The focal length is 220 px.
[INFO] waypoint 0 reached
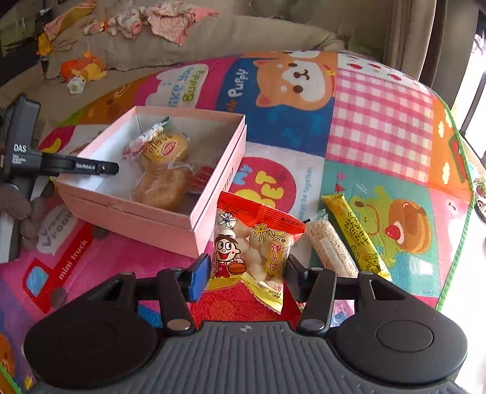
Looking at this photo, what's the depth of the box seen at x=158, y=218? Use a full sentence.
In this image, the depth of the box seen at x=158, y=218 is roughly 0.192 m.
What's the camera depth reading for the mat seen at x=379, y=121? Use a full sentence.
Looking through the camera, the mat seen at x=379, y=121 is about 0.312 m away.
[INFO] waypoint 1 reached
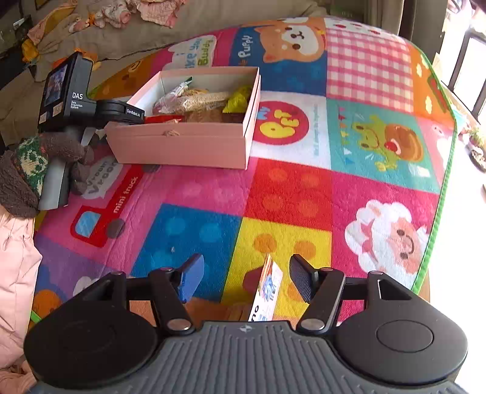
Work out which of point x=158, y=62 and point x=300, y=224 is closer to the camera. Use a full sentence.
Of point x=158, y=62 and point x=300, y=224, nearest the camera position is point x=300, y=224.
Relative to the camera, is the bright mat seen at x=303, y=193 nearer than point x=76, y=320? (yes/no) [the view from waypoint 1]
no
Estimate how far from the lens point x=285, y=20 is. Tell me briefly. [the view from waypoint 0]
From the lens, point x=285, y=20 is about 0.767 m away.
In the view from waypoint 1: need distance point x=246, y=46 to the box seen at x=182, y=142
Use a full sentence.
The distance from point x=246, y=46 to the box seen at x=182, y=142 is 0.300 m.
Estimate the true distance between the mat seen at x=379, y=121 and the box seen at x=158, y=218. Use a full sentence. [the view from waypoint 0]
The real-world distance between the mat seen at x=379, y=121 and the box seen at x=158, y=218 is approximately 0.358 m.
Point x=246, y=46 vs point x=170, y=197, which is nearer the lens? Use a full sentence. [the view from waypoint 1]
In the comparison between point x=246, y=46 and point x=170, y=197, the closer to the camera is point x=170, y=197.
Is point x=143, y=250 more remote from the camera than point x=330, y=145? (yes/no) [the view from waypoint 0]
no
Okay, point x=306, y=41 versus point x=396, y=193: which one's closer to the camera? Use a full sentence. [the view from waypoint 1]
Of point x=306, y=41 and point x=396, y=193, the camera is closer to point x=396, y=193.
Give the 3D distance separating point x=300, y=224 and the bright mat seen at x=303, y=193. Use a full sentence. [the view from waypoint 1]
Measured in 3D, the distance from point x=300, y=224 to the bright mat seen at x=303, y=193 is 0.044 m.
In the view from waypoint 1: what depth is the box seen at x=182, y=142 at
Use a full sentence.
The camera is separated from the box seen at x=182, y=142 by 0.262 m.
